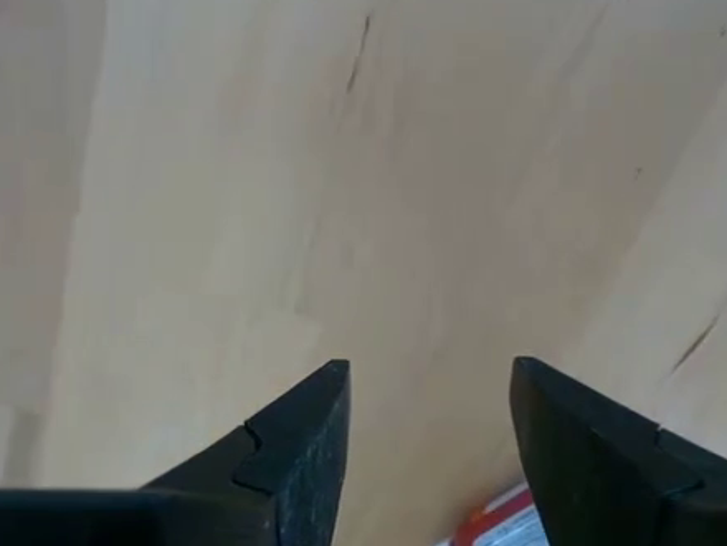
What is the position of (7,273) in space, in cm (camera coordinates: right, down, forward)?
(-12.7, 0.0, 19.3)

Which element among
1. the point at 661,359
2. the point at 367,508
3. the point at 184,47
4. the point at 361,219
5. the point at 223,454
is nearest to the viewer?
the point at 223,454

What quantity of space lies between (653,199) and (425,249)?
0.081 metres

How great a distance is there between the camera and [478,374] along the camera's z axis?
0.700 feet

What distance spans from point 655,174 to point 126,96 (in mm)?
174

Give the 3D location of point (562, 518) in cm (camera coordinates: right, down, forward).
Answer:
(3.2, 4.0, 8.5)

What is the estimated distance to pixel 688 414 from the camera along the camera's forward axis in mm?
223

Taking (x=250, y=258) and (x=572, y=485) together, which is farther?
(x=250, y=258)

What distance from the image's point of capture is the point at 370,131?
0.173m

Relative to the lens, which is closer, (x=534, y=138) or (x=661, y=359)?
(x=534, y=138)

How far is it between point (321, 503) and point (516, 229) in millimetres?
135

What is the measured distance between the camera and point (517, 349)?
8.21 inches

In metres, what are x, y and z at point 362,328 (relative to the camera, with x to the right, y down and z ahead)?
(0.000, 0.021, 0.204)

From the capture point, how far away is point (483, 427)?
225 mm

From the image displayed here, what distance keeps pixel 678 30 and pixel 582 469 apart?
0.147 metres

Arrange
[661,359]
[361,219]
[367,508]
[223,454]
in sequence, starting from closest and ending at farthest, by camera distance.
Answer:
[223,454] < [361,219] < [661,359] < [367,508]

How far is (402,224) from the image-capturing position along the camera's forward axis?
18.6 centimetres

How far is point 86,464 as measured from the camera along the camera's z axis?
0.231 meters

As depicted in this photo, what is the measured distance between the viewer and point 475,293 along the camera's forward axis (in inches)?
7.78

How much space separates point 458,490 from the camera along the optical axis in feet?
0.792

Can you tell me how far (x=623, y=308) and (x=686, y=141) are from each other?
0.064m

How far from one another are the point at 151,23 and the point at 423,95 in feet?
0.274

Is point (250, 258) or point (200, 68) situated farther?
point (250, 258)
